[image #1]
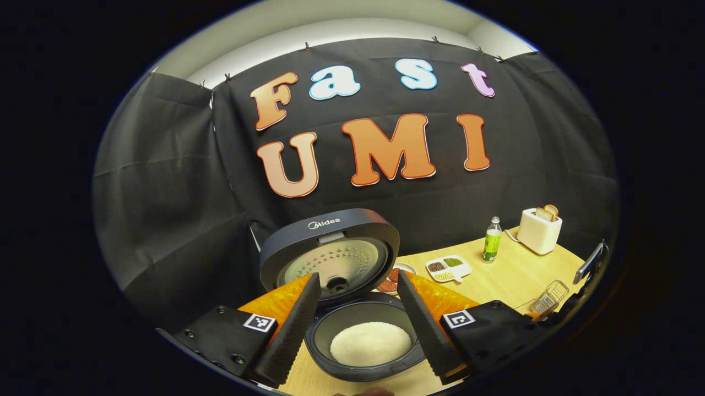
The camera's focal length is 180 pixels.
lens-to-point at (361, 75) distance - 651 mm
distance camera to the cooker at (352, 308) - 317 mm
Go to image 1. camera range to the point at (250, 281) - 809 mm
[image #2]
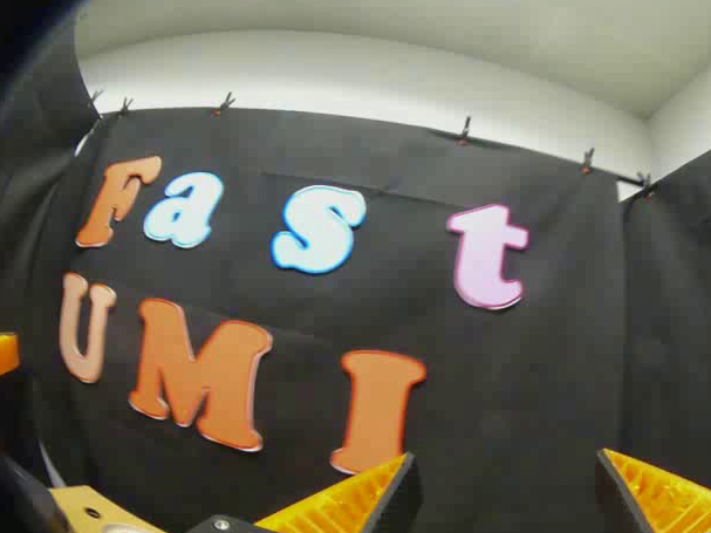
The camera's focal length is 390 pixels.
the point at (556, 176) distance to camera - 992 mm
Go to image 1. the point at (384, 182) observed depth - 745 mm
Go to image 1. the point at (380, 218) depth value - 231 mm
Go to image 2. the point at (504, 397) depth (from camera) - 718 mm
